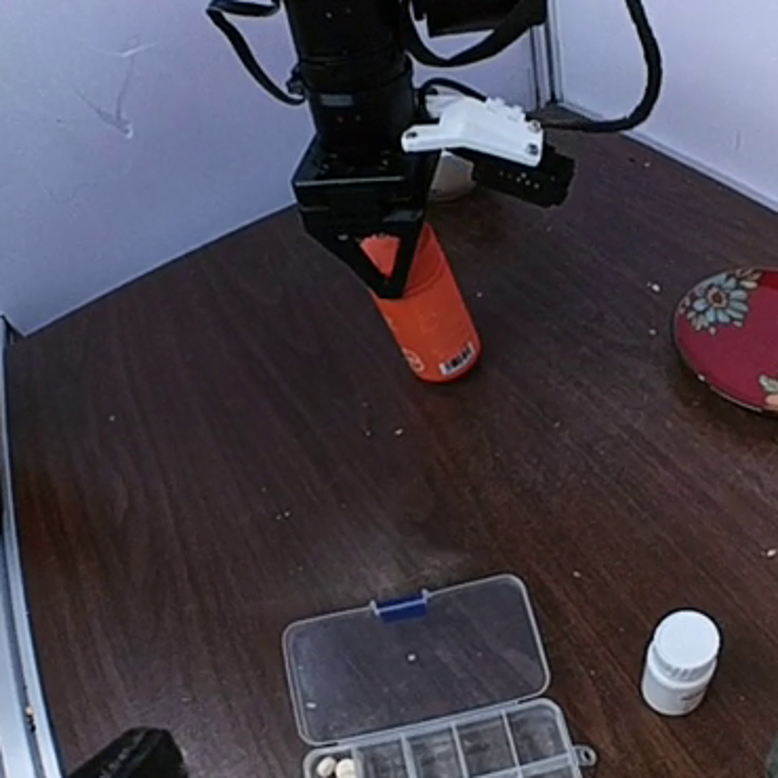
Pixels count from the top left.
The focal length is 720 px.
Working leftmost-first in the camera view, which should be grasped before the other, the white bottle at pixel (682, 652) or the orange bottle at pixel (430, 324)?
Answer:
the orange bottle
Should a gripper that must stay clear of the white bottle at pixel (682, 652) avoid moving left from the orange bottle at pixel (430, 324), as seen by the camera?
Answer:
no
